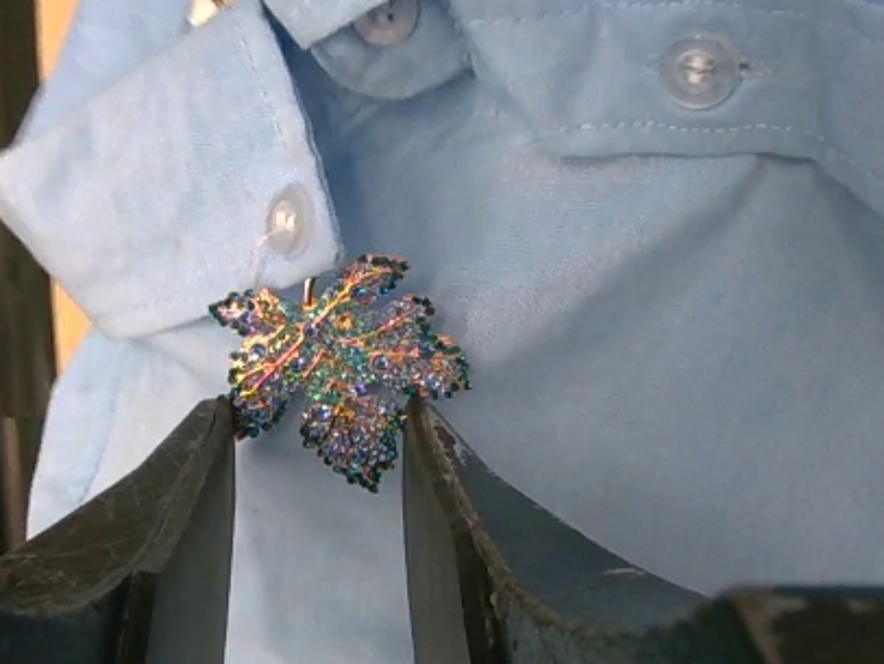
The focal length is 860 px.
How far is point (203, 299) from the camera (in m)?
0.16
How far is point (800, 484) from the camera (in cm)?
14.2
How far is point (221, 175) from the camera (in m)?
0.15
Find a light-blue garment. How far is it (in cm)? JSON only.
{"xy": [726, 314], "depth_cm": 14.2}
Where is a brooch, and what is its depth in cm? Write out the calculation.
Pixel: (351, 349)
Edges: (322, 295), (376, 487)
Size in the image = sqrt((376 - 322)**2 + (487 - 295)**2) = 199 px
Physical size ~ 3.4 cm
Distance = focal length * physical size / size in the image = 860 * 3.4 / 199 = 14.7 cm
